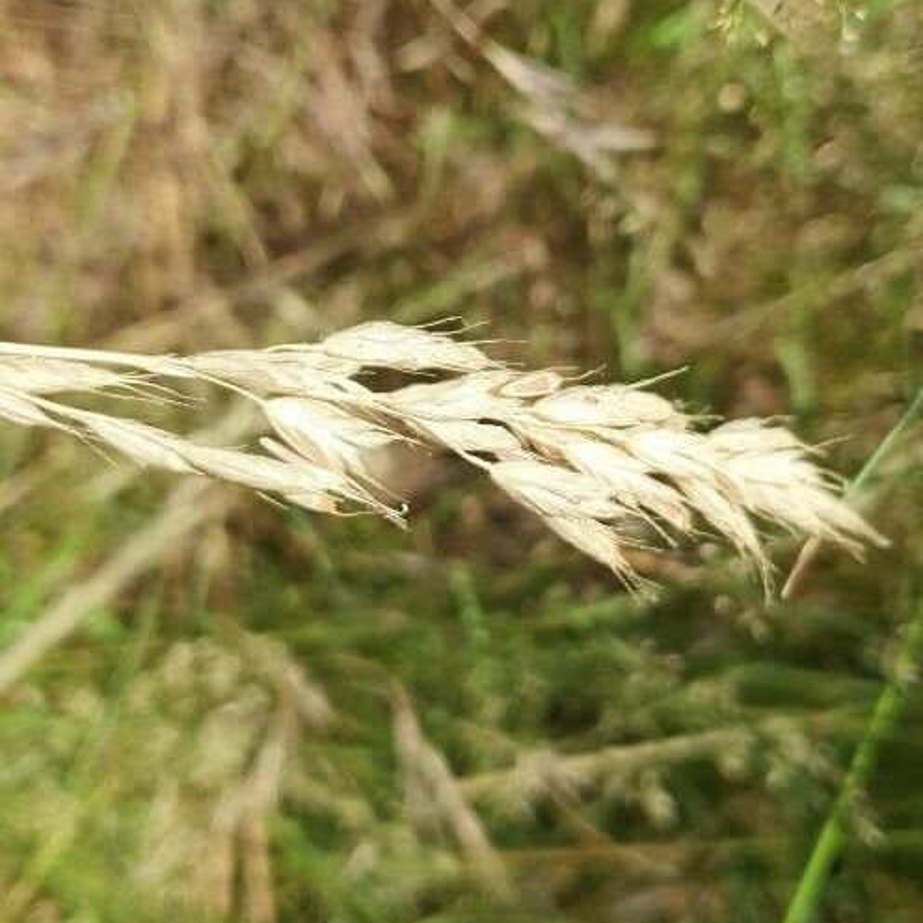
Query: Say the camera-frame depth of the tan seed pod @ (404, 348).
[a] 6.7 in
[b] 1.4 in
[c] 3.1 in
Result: [a]
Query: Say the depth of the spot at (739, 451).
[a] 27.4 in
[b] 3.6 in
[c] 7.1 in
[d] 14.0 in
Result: [c]
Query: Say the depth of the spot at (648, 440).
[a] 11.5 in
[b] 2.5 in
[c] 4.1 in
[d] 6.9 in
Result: [d]
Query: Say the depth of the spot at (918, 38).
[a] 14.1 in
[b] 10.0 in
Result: [b]
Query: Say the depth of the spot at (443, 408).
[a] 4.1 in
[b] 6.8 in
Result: [b]
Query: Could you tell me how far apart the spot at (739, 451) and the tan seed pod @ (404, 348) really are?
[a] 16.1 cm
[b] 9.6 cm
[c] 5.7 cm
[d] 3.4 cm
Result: [d]
